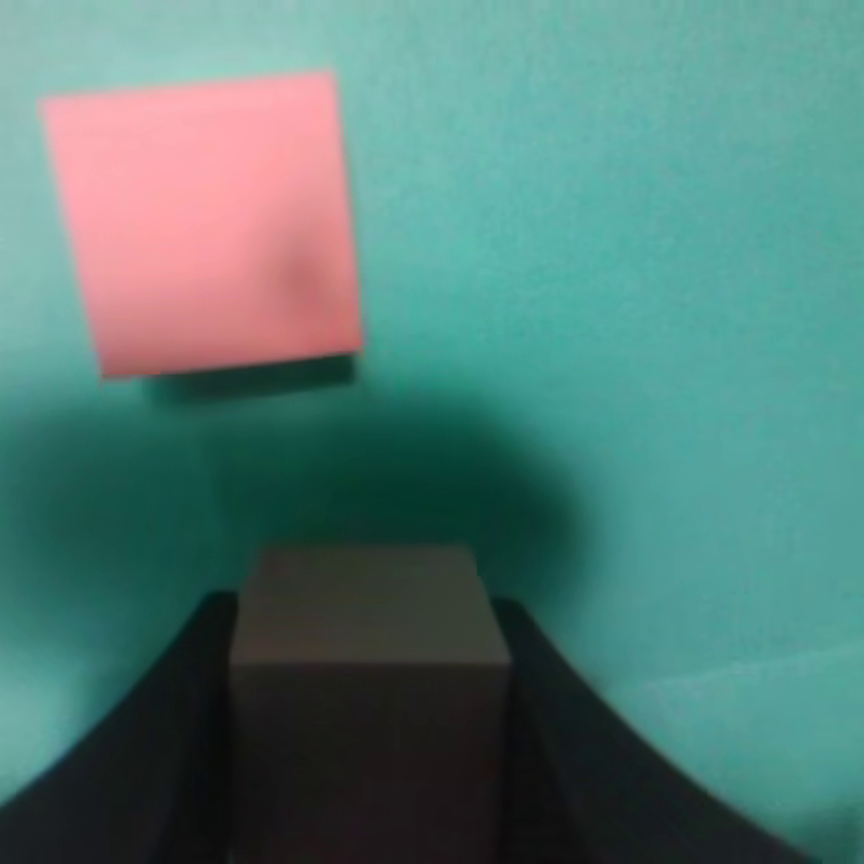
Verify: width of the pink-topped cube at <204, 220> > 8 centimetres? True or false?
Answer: False
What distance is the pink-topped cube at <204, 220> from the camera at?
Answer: Approx. 10.1 centimetres
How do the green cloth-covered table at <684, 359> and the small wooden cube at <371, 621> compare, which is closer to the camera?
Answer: The small wooden cube
